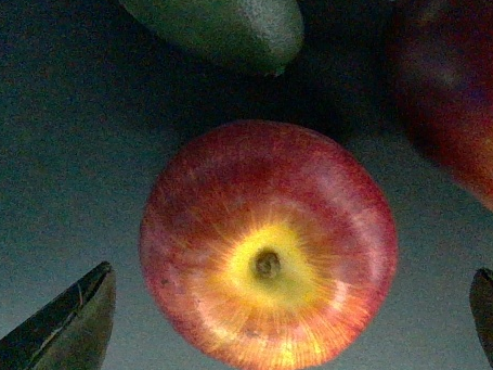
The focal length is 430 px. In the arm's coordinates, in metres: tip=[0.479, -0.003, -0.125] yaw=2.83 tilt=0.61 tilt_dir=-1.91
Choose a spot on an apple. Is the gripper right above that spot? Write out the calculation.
Apple: pixel (268, 243)
Spot straight below the gripper: (284, 272)
Gap right in the image ≈ -0.005 m
Gap up in the image ≈ 0.008 m
Image right, in the arm's axes = (cos(yaw), sin(yaw)) = (cos(2.83), sin(2.83)) = (-0.952, 0.307)
Image up, in the arm's axes = (-sin(yaw), cos(yaw)) = (-0.307, -0.952)
Move = gap right × image right + gap up × image up = -0.005 × (-0.952, 0.307) + 0.008 × (-0.307, -0.952) = (0.002, -0.009) m
New position = tip + move = (0.479, -0.003) + (0.002, -0.009) = (0.481, -0.012) m
Distance to move = √(0.002² + (-0.009)²) = 0.009 m
Lined up (within 0.02 m)? 0.009 < 0.02, so yes
